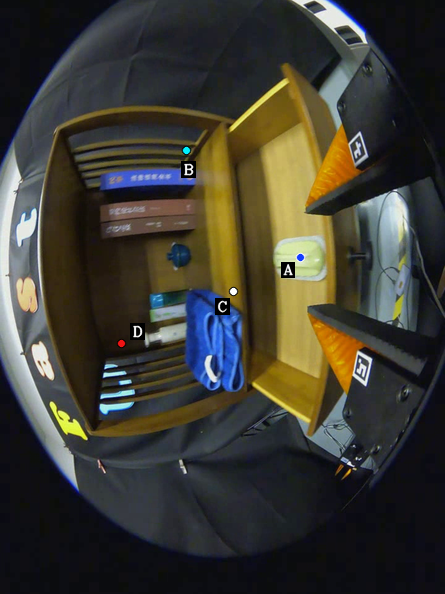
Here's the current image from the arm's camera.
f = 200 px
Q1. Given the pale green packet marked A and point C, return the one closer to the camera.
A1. The pale green packet marked A.

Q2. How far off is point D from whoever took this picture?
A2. Roughly 22.8 inches.

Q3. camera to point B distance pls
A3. Roughly 15.0 inches.

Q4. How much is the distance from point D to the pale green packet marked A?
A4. Roughly 25.0 inches.

